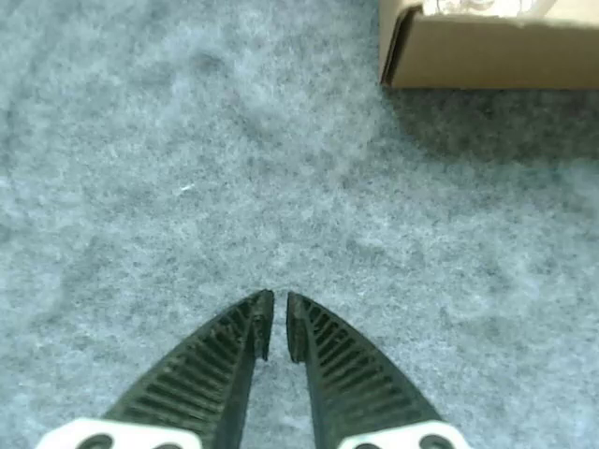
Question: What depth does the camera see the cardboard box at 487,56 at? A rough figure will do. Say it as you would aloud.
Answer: Twelve centimetres.

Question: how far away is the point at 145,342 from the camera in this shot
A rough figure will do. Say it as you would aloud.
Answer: Thirteen centimetres.

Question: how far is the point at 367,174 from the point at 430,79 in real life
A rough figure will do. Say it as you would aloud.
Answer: Four centimetres.

